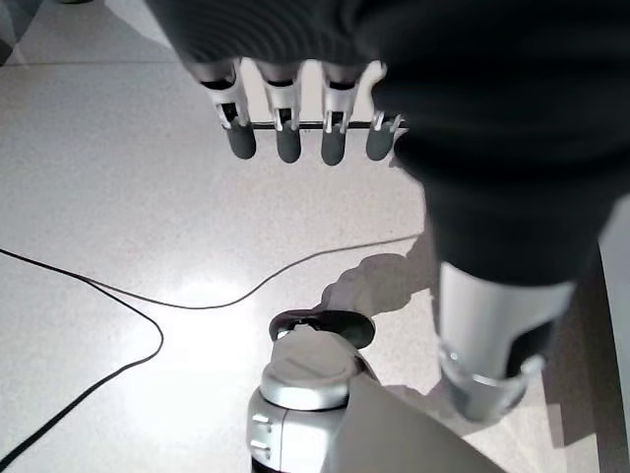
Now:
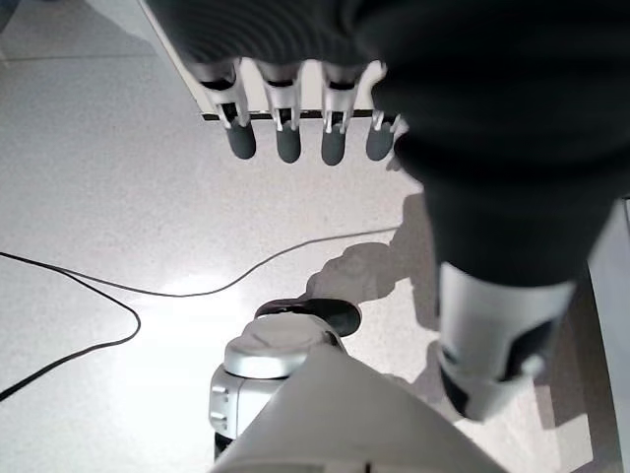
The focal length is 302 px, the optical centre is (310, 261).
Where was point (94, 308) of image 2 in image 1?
[113, 314]
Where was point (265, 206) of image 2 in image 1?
[281, 216]
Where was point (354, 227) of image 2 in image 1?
[370, 239]
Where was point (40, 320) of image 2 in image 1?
[61, 324]
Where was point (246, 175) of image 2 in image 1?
[263, 185]
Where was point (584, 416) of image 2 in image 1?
[593, 434]
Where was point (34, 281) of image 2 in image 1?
[55, 285]
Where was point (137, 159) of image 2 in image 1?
[156, 167]
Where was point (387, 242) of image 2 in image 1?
[403, 255]
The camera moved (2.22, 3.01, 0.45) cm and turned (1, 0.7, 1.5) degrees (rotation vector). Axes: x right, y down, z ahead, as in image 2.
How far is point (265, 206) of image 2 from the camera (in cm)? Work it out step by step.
Same point in image 1: (281, 216)
Lens distortion: small
Without the rotation = (281, 216) rotated by (-1, -0.7, -1.5) degrees = (276, 222)
Parallax in y = 222 - 206 = 16 px
Pixels from centre = 222 - 261 = -39 px
Depth = (focal length × move down - pixels from centre × move ahead) / parallax = (302 × 3.01 - (-39) × 0.45) / 16 = (909.02 - (-17.55)) / 16 = 926.57 / 16 = 57.9 cm
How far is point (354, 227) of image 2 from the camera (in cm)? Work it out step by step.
Same point in image 1: (370, 239)
Lens distortion: small
Without the rotation = (370, 239) rotated by (-1, -0.7, -1.5) degrees = (366, 243)
Parallax in y = 243 - 227 = 16 px
Pixels from centre = 243 - 261 = -18 px
Depth = (focal length × move down - pixels from centre × move ahead) / parallax = (302 × 3.01 - (-18) × 0.45) / 16 = (909.02 - (-8.1)) / 16 = 917.12 / 16 = 57.3 cm
